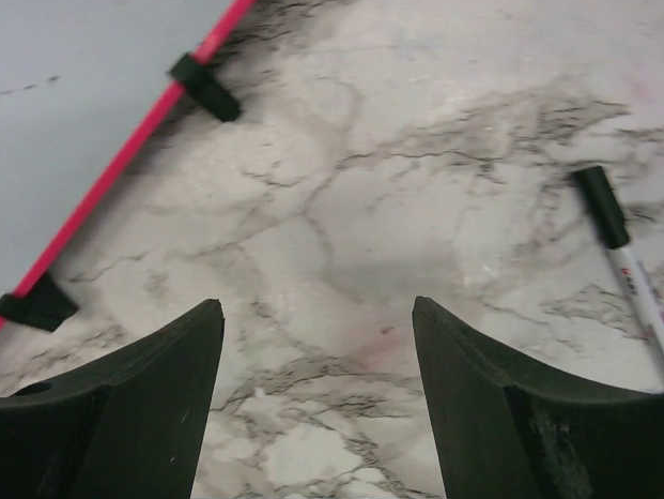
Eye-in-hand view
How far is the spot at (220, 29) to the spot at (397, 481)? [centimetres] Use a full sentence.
The spot at (220, 29) and the spot at (397, 481) sit about 25 centimeters from each other.

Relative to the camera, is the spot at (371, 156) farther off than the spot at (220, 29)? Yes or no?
yes

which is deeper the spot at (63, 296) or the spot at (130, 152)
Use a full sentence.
Comparing how far the spot at (63, 296) and the spot at (130, 152) are from the camera, the farther is the spot at (63, 296).

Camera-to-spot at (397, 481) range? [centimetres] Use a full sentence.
The camera is separated from the spot at (397, 481) by 24 centimeters.

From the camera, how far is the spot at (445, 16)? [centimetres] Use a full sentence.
The spot at (445, 16) lies at roughly 19 centimeters from the camera.

